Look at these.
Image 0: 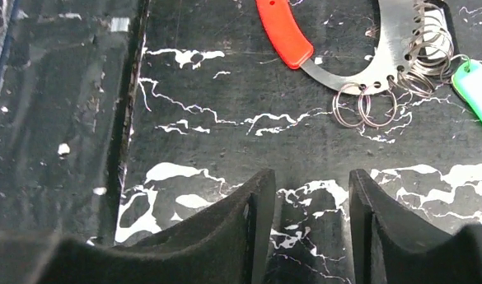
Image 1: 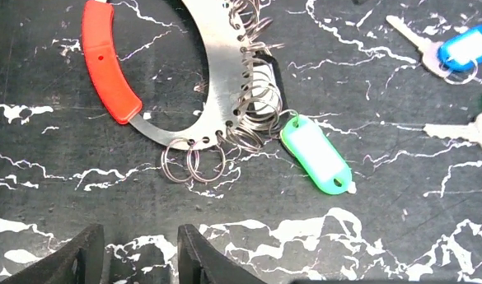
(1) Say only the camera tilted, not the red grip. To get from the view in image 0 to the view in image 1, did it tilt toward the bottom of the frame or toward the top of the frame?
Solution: Toward the top of the frame
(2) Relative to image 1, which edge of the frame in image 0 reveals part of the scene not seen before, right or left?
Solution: Left
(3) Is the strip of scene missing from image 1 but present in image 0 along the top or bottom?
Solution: Bottom
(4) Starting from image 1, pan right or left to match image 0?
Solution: Left
